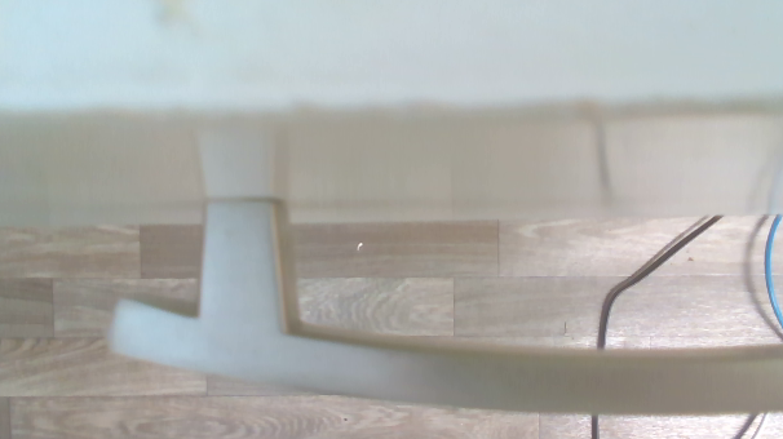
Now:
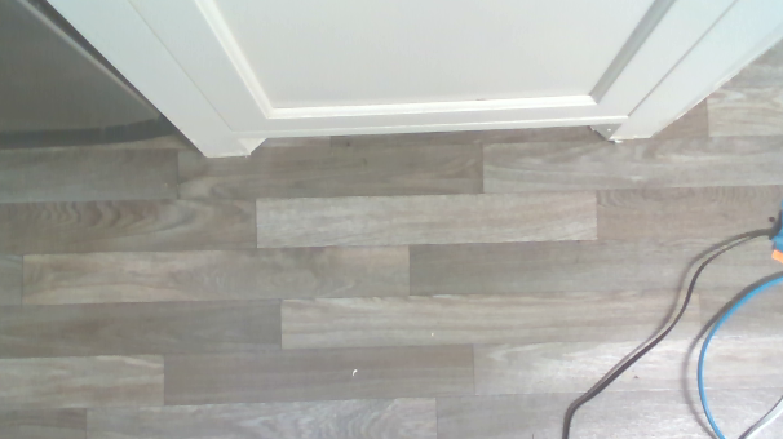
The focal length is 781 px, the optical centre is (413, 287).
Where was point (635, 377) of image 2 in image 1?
[689, 259]
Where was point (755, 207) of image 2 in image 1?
out of view
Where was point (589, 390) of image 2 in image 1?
[633, 274]
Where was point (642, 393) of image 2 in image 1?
[697, 278]
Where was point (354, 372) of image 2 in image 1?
[359, 246]
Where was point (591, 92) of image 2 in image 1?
out of view
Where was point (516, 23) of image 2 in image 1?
out of view
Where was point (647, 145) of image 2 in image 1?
out of view
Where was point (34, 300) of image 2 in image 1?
out of view
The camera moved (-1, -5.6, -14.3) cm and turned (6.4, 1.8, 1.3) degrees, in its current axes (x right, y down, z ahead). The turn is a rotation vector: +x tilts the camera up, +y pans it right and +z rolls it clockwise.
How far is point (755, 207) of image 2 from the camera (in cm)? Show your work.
Match in image 1: out of view, so can't triangulate
Depth by eye ≈ 102.1 cm
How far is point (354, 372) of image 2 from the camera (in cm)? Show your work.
Match in image 1: (359, 246)
Lens distortion: small
Corrected for the turn = (359, 246) rotated by (-6.4, -1.8, -1.3) degrees = (334, 335)
Parallax in y = 335 - 372 = -37 px
Pixels from centre = 335 - 287 = 48 px
Depth = (focal length * move down - pixels from centre * move ahead) / parallax = (781 * (-5.6) - 48 * (-14.3)) / (-37) = (-4373.6 - (-686.4)) / (-37) = -3687.2 / (-37) = 99.7 cm
